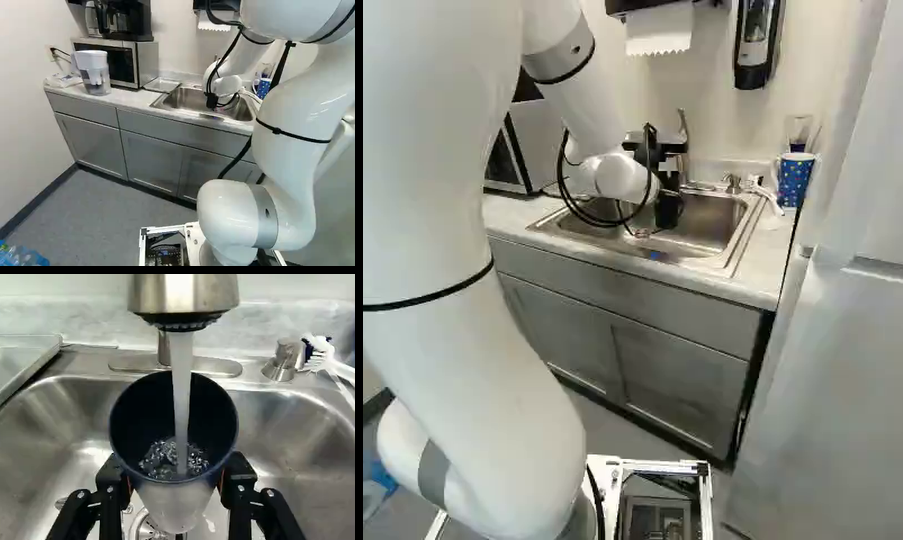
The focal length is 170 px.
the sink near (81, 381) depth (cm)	33.2
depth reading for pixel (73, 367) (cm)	34.9
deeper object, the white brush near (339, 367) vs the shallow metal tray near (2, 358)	shallow metal tray
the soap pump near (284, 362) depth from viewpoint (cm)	28.9
